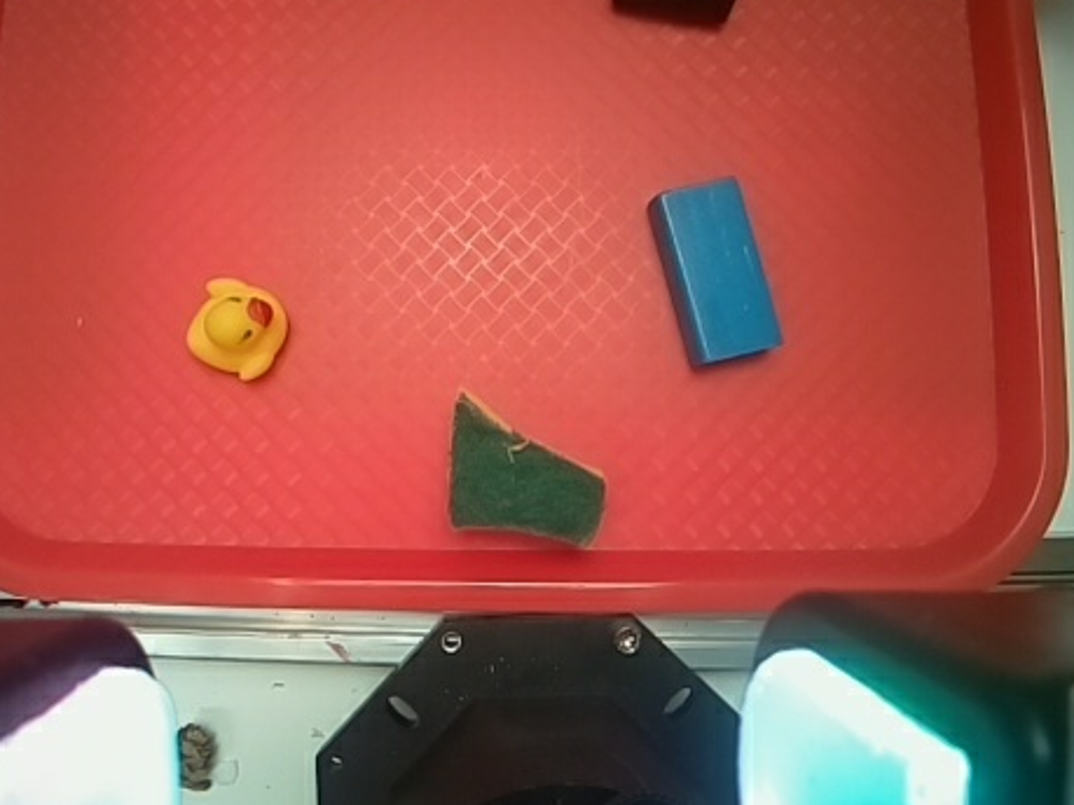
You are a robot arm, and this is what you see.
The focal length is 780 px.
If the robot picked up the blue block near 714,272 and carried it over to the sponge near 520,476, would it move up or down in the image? down
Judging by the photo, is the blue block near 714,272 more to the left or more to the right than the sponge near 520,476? right
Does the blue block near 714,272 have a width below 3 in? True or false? true
